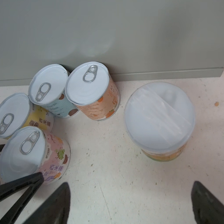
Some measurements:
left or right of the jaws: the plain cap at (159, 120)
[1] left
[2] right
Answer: 2
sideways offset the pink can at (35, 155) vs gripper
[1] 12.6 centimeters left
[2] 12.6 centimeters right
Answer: 1
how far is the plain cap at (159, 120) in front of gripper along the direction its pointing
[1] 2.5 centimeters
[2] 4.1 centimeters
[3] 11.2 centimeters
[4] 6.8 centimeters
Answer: 4
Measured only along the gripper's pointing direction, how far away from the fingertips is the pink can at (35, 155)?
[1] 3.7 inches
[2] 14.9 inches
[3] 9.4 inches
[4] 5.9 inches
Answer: 1
